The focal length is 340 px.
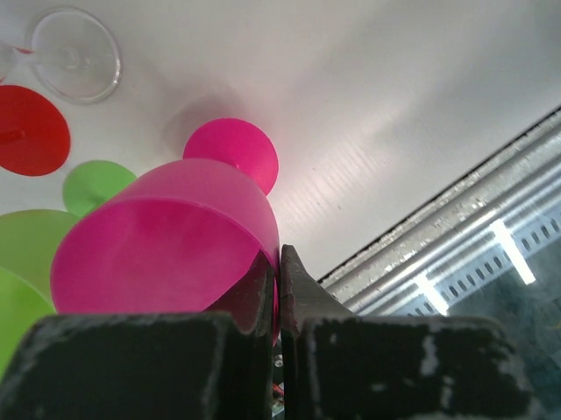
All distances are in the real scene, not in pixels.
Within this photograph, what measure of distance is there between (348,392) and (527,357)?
531 millimetres

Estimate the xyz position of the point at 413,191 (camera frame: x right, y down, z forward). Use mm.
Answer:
(126, -19, 329)

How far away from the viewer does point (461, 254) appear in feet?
1.185

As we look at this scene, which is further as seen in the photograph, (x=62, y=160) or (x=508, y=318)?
(x=508, y=318)

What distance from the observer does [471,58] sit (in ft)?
0.933

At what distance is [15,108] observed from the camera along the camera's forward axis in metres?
0.273

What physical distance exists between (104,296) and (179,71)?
19.8 cm

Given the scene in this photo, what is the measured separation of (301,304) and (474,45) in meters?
0.299

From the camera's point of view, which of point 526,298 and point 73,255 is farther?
point 526,298

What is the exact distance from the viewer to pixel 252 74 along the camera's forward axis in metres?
0.277

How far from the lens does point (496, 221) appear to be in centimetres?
34.9

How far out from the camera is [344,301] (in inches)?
14.74

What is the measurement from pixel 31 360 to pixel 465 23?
1.114 ft

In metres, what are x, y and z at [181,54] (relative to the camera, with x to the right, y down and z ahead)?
(-0.080, -0.123, 0.268)

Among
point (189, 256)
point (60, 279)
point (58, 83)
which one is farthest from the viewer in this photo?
point (58, 83)

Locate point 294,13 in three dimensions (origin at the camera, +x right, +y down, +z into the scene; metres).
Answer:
(0.009, -0.153, 0.262)

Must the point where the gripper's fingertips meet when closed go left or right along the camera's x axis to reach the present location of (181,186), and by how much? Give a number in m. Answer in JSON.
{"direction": "left", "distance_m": 0.032}

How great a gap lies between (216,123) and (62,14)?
139 millimetres

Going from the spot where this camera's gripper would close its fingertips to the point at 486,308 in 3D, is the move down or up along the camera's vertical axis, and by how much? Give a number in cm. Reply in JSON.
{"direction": "down", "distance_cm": 9.6}

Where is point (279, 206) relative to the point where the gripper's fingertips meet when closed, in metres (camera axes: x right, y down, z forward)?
(-0.002, -0.023, 0.175)

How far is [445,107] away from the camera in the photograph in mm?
299

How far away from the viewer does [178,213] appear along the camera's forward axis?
16.8 cm

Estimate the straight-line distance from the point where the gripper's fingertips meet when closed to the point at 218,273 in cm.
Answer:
3.8

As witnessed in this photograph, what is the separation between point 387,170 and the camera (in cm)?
31.9

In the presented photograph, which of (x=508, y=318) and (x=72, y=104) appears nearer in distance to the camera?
(x=72, y=104)

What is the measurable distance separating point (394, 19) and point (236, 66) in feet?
0.430

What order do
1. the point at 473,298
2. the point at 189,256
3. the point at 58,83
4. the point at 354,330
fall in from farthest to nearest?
the point at 473,298
the point at 58,83
the point at 189,256
the point at 354,330
